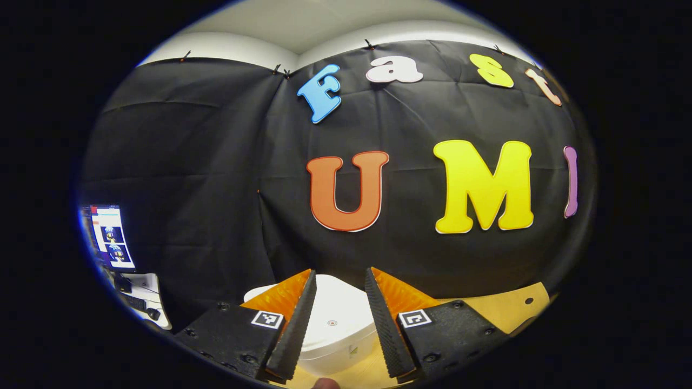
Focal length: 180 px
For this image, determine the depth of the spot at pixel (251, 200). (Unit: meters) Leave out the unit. 0.71
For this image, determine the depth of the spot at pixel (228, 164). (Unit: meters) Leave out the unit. 0.62
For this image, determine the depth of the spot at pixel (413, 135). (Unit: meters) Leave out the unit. 0.46
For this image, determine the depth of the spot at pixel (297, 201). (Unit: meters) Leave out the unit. 0.66
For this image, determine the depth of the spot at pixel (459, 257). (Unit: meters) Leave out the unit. 0.40
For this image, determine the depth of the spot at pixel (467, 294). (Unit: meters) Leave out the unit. 0.40
